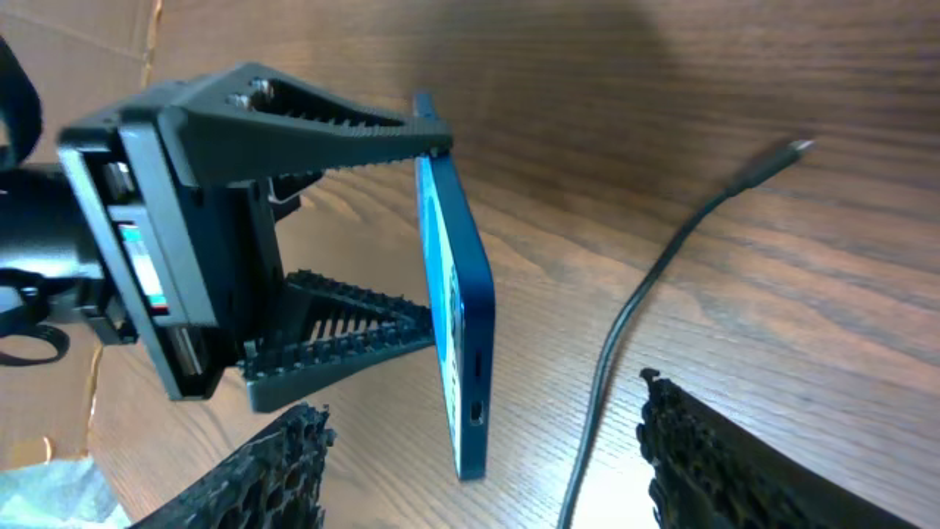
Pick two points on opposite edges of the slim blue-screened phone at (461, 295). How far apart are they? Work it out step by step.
Physical size: about 8.9 cm
Endpoints: (442, 155), (485, 462)
Apparent size = sqrt((485 - 442)^2 + (462 - 155)^2) = 310 px
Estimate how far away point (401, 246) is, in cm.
33.2
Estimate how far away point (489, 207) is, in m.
0.288
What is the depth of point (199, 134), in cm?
11.7
